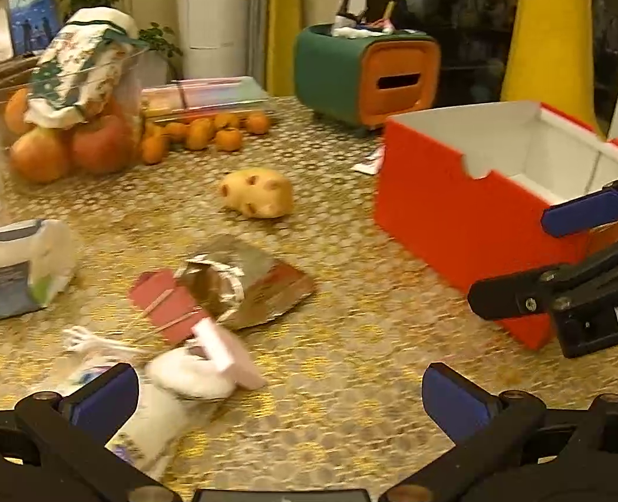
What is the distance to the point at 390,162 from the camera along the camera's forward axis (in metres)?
0.391

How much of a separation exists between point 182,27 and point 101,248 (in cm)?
158.5

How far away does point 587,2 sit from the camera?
560 millimetres

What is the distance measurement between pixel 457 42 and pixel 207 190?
234.5 cm

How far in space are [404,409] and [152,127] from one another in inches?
19.08

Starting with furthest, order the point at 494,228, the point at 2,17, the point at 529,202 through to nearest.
the point at 2,17, the point at 494,228, the point at 529,202

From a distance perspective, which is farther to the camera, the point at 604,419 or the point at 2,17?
the point at 2,17

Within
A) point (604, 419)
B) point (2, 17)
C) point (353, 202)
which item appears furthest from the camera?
point (2, 17)

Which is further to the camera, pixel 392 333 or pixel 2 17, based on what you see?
pixel 2 17

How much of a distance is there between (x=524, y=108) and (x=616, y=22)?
4.901ft

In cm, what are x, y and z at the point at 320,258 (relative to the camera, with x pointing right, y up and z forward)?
(1.0, -0.7, 39.1)

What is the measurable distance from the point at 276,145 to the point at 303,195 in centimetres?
14.7

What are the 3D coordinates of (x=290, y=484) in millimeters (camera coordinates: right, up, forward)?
(-9, -130, 221)

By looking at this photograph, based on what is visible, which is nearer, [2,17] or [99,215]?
[99,215]

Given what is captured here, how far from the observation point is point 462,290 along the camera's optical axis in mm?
359

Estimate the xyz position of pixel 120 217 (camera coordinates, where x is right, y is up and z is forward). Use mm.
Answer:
(-198, 36, 434)

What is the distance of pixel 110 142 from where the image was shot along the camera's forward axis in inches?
19.08

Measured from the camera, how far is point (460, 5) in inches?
83.66

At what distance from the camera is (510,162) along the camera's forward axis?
0.533 meters

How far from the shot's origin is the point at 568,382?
282 mm

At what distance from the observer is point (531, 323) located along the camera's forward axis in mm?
299

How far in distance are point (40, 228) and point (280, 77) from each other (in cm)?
155.5

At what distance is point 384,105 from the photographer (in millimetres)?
613
